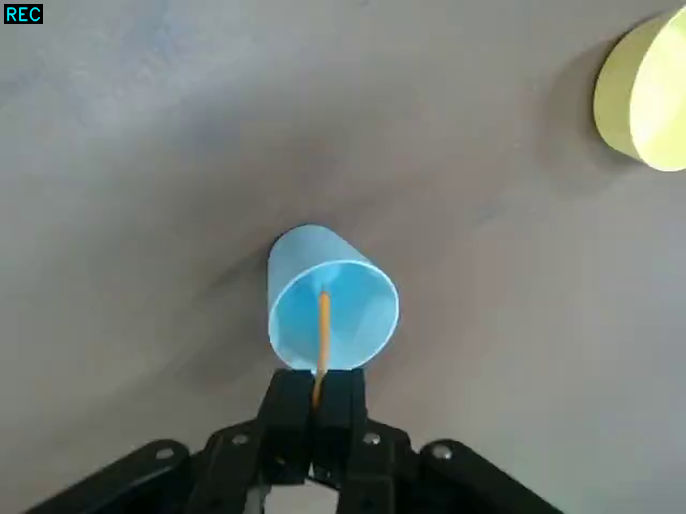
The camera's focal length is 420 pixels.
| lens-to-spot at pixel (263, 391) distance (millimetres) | 335 |
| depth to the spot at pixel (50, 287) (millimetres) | 261 |
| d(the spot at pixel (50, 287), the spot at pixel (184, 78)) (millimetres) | 156 |
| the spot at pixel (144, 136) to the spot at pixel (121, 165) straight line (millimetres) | 22 |
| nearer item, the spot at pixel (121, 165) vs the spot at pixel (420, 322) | spot at pixel (121, 165) |
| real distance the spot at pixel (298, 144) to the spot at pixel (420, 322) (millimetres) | 182 |
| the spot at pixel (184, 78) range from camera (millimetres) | 242 |
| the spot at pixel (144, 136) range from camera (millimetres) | 246 |
